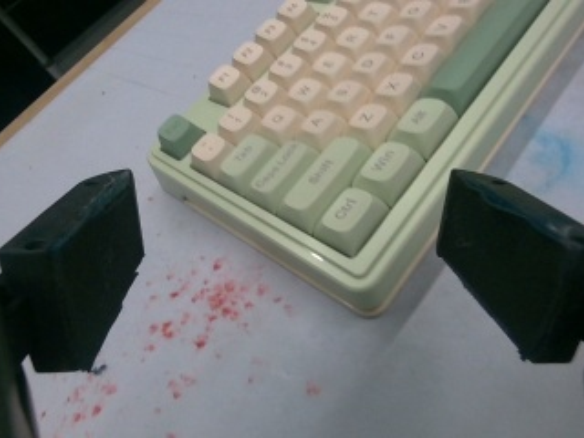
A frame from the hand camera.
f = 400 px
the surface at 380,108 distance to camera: 6.2 inches
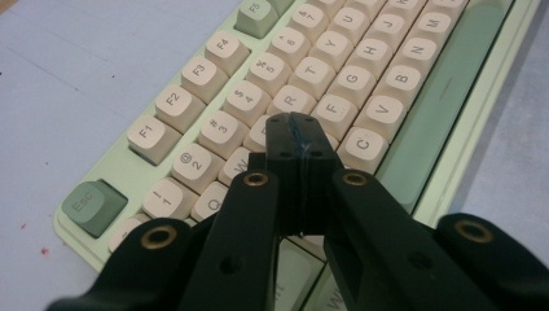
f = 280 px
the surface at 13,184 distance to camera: 6.8 inches
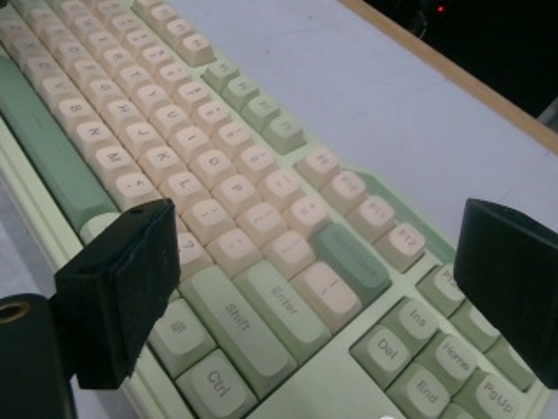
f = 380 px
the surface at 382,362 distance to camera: 5.5 inches
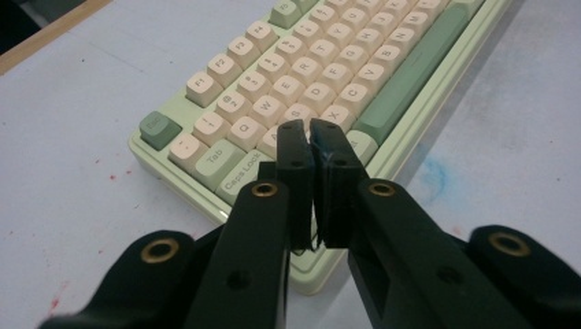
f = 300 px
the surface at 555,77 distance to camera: 7.2 inches
